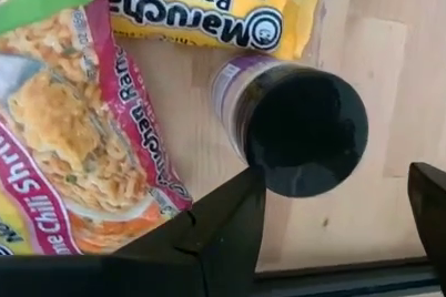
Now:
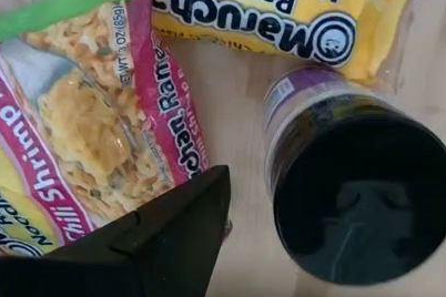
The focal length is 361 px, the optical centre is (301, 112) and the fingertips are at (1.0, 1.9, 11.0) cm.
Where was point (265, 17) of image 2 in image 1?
[208, 14]
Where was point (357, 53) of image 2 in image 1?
[285, 40]
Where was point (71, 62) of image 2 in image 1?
[38, 63]
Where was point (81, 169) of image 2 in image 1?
[57, 157]
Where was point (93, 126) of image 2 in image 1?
[65, 118]
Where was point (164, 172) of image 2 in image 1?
[131, 154]
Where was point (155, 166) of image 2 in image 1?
[123, 150]
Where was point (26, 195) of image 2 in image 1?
out of view
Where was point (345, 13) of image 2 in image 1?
[273, 8]
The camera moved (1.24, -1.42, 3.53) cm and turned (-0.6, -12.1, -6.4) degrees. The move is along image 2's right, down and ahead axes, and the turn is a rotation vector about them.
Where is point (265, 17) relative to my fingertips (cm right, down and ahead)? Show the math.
Same point in image 1: (208, 14)
Lens distortion: small
Without the rotation = (208, 14) rotated by (0.6, 12.1, 6.4) degrees = (297, 7)
Parallax in x = 297 - 265 = 32 px
Pixels from centre = 297 - 301 = -4 px
Depth = (focal length · move right - pixels from centre · move ahead) / parallax = (361 · 1.24 - (-4) · 3.53) / 32 = (447.64 - (-14.12)) / 32 = 461.76 / 32 = 14.4 cm
Right of the camera = (x - centre x) · depth / focal length = (265 - 301) · 14.4 / 361 = -1.4 cm
Down from the camera = (y - centre y) · depth / focal length = (17 - 112) · 14.4 / 361 = -3.8 cm
Offset = (right, down, depth) - fingertips = (-1.4, -3.8, 14.4) - (1.0, 1.9, 11.0) = (-2.4, -5.7, 3.4) cm
Between the fingers? no
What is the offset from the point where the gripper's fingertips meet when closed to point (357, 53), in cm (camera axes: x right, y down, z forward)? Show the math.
Same point in image 1: (285, 40)
Lens distortion: small
Without the rotation = (285, 40) rotated by (0.6, 12.1, 6.4) degrees = (370, 38)
Parallax in y = 38 - 53 = -15 px
Pixels from centre = 38 - 112 = -74 px
Depth = (focal length · move down - pixels from centre · move ahead) / parallax = (361 · (-1.42) - (-74) · 3.53) / (-15) = (-512.62 - (-261.22)) / (-15) = -251.4 / (-15) = 16.8 cm
Right of the camera = (x - centre x) · depth / focal length = (357 - 301) · 16.8 / 361 = 2.6 cm
Down from the camera = (y - centre y) · depth / focal length = (53 - 112) · 16.8 / 361 = -2.7 cm
Offset = (right, down, depth) - fingertips = (2.6, -2.7, 16.8) - (1.0, 1.9, 11.0) = (1.6, -4.6, 5.8) cm
Between the fingers? no
